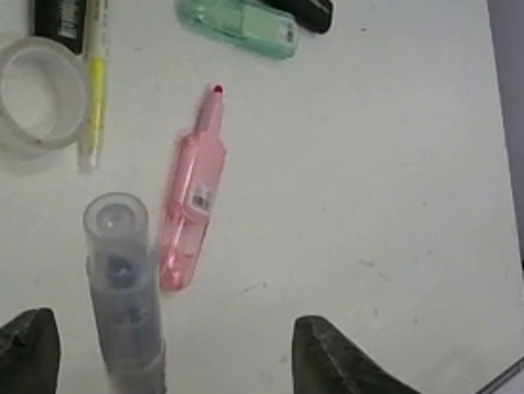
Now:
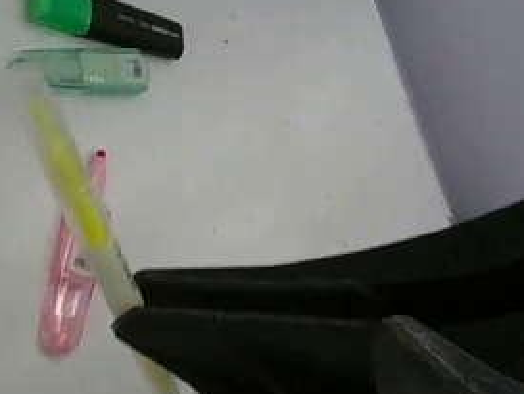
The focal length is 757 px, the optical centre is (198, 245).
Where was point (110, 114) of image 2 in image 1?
[255, 72]
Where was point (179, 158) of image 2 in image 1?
[306, 130]
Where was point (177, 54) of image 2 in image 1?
[322, 30]
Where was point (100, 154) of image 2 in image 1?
[242, 108]
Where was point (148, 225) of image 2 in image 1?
[269, 188]
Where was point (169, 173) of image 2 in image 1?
[295, 143]
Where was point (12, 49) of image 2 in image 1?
out of view
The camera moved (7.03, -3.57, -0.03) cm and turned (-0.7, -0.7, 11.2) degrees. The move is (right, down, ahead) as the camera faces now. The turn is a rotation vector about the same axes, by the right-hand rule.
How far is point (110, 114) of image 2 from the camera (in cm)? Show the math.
Same point in image 1: (255, 72)
Lens distortion: small
Without the rotation = (255, 72) rotated by (0.7, 0.7, -11.2) degrees = (229, 53)
Shift in x = 229 - 110 = 119 px
Pixels from centre = 229 - 198 = 31 px
Depth = (focal length × move right - pixels from centre × move ahead) / shift = (757 × 7.03 - 31 × (-0.03)) / 119 = (5321.71 - (-0.93)) / 119 = 5322.64 / 119 = 44.7 cm
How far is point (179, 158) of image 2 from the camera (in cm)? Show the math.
Same point in image 1: (306, 130)
Lens distortion: small
Without the rotation = (306, 130) rotated by (0.7, 0.7, -11.2) degrees = (290, 101)
Shift in x = 290 - 179 = 111 px
Pixels from centre = 290 - 198 = 92 px
Depth = (focal length × move right - pixels from centre × move ahead) / shift = (757 × 7.03 - 92 × (-0.03)) / 111 = (5321.71 - (-2.76)) / 111 = 5324.47 / 111 = 48.0 cm
